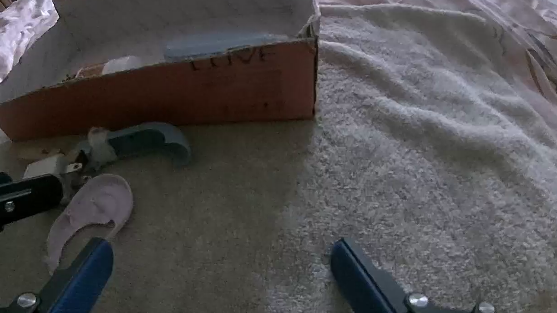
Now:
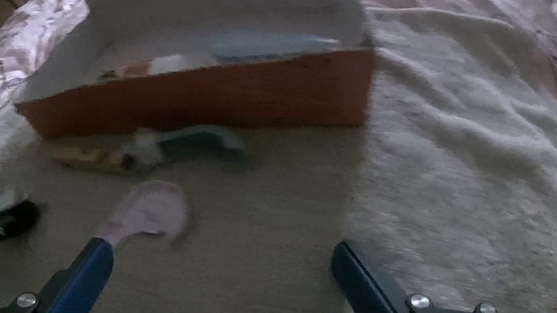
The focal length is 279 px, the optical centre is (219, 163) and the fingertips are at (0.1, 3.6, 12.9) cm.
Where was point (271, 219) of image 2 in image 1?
[212, 213]
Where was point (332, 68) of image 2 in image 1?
[274, 61]
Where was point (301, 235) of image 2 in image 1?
[241, 229]
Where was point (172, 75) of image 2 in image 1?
[122, 74]
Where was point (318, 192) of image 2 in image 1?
[259, 186]
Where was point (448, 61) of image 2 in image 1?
[411, 54]
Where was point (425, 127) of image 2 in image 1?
[379, 119]
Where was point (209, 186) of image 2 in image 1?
[155, 181]
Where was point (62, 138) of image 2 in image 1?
[29, 140]
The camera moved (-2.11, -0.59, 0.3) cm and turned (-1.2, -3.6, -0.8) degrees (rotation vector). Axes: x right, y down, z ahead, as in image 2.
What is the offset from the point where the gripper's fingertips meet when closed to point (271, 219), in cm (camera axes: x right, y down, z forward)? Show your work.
In image 1: (212, 213)
Lens distortion: small
With the camera's turn undone = (212, 213) rotated by (1.2, 3.6, 0.8) degrees = (229, 207)
Shift in x = 229 - 271 = -42 px
Pixels from centre = 229 - 219 = 10 px
Depth = (focal length · move right - pixels from centre · move ahead) / shift = (279 · (-2.11) - 10 · 0.3) / (-42) = (-588.69 - 3) / (-42) = -591.69 / (-42) = 14.1 cm
Right of the camera = (x - centre x) · depth / focal length = (271 - 219) · 14.1 / 279 = 2.6 cm
Down from the camera = (y - centre y) · depth / focal length = (219 - 163) · 14.1 / 279 = 2.8 cm
From the fingertips = (right, down, depth) - fingertips = (2.6, 2.8, 14.1) - (0.1, 3.6, 12.9) = (2.5, -0.8, 1.2) cm
Is that point where the fingertips would close? maybe
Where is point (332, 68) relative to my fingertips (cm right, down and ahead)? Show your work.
In image 1: (274, 61)
Lens distortion: too large to triangulate
Depth by eye ≈ 12.6 cm
Right of the camera ≈ 5.6 cm
Down from the camera ≈ -4.7 cm
From the fingertips = (right, down, depth) - fingertips = (5.6, -4.7, 12.6) - (0.1, 3.6, 12.9) = (5.5, -8.3, -0.3) cm
Is that point where the fingertips would close? no
